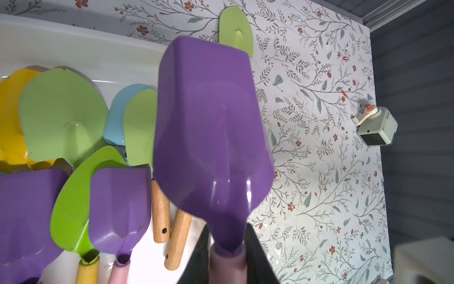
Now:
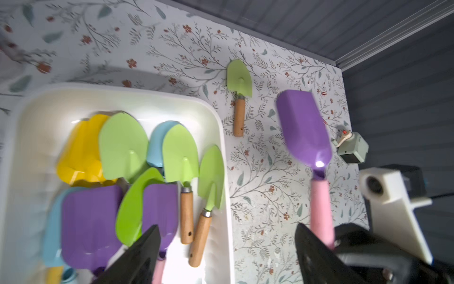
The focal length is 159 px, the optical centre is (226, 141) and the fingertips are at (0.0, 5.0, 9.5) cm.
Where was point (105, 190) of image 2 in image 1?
[35, 176]
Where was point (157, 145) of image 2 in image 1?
[118, 117]
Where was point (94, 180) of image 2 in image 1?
[18, 162]
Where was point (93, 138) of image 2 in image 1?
[12, 103]
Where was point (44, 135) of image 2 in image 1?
out of view
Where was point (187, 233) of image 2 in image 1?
[161, 230]
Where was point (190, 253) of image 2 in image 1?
[166, 254]
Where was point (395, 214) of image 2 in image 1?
out of view
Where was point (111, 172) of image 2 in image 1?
[41, 152]
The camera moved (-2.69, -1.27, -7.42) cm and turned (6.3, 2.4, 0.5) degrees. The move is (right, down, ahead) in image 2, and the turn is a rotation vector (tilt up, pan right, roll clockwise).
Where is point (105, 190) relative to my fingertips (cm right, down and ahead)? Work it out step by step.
Same point in image 1: (35, 176)
Lens distortion: small
With the camera's turn undone = (35, 176) rotated by (-6.3, -2.4, -0.5) degrees = (11, 199)
Parallax in x = 11 - 105 = -94 px
Pixels from centre = 11 - 226 = -215 px
Depth = (focal length * move right - pixels from centre * move ahead) / parallax = (159 * (-2.69) - (-215) * (-7.42)) / (-94) = (-427.71 - 1595.3) / (-94) = -2023.01 / (-94) = 21.5 cm
Right of the camera ≈ -16.3 cm
Down from the camera ≈ 6.2 cm
Offset = (right, down, depth) - fingertips = (-16.3, 6.2, 21.5) - (0.0, 5.0, 9.5) = (-16.3, 1.2, 12.0) cm
Between the fingers? no
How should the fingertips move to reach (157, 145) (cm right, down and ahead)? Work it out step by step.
Same point in image 1: (118, 117)
Lens distortion: small
With the camera's turn undone = (118, 117) rotated by (-6.3, -2.4, -0.5) degrees = (109, 135)
Parallax in x = 109 - 157 = -48 px
Pixels from centre = 109 - 226 = -117 px
Depth = (focal length * move right - pixels from centre * move ahead) / parallax = (159 * (-2.69) - (-117) * (-7.42)) / (-48) = (-427.71 - 868.14) / (-48) = -1295.85 / (-48) = 27.0 cm
Right of the camera = (x - centre x) * depth / focal length = (157 - 226) * 27.0 / 159 = -11.7 cm
Down from the camera = (y - centre y) * depth / focal length = (145 - 141) * 27.0 / 159 = 0.7 cm
Offset = (right, down, depth) - fingertips = (-11.7, 0.7, 27.0) - (0.0, 5.0, 9.5) = (-11.7, -4.3, 17.5) cm
Between the fingers? no
